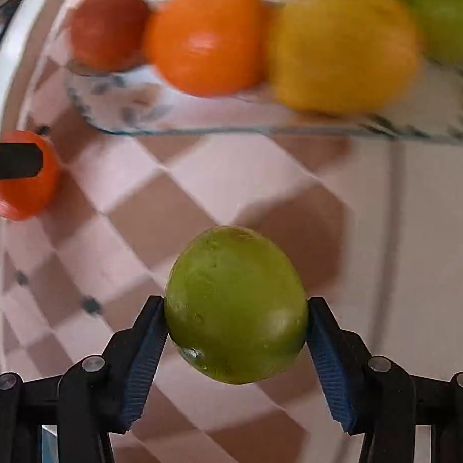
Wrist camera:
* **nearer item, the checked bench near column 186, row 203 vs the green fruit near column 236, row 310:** green fruit
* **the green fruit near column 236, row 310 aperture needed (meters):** 0.047
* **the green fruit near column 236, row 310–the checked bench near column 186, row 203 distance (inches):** 3.2
